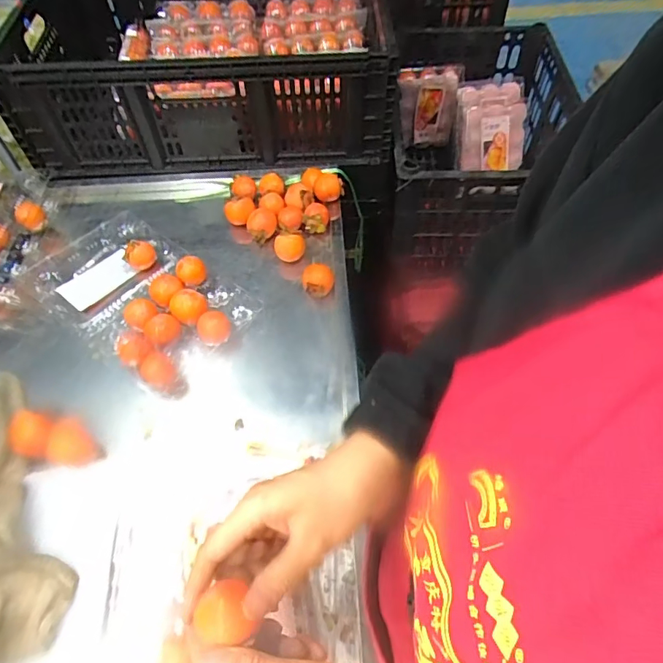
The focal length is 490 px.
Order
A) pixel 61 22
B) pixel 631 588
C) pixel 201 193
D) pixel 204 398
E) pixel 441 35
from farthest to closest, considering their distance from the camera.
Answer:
pixel 441 35, pixel 61 22, pixel 201 193, pixel 204 398, pixel 631 588

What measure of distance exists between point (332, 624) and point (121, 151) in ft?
2.433

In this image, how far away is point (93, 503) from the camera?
0.543 metres

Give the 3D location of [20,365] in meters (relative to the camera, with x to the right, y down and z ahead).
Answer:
(-0.415, 0.045, 0.651)

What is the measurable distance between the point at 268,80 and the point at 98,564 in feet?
2.108

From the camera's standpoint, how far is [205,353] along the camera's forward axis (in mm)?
628

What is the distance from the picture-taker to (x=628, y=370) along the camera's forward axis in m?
0.180

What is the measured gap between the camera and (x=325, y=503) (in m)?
0.338

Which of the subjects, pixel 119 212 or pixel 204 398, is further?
pixel 119 212

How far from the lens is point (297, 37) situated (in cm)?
84.7

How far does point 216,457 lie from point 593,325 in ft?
1.606

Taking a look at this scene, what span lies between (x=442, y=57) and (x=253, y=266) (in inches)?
32.53

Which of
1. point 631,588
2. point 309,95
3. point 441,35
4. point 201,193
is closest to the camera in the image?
point 631,588

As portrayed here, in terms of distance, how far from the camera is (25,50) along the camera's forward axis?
0.738 metres

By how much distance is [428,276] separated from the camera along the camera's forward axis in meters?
0.968

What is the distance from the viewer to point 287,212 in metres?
0.736

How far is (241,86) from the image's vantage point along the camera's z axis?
0.698 m

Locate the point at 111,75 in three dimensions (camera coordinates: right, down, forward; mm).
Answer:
(-303, -352, 672)

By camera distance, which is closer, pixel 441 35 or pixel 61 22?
pixel 61 22

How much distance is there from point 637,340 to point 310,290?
51.7 cm

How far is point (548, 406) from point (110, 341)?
22.48 inches

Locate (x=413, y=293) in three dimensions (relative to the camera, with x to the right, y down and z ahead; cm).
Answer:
(16.6, -7.6, 99.0)

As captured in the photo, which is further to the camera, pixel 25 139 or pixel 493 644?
pixel 25 139
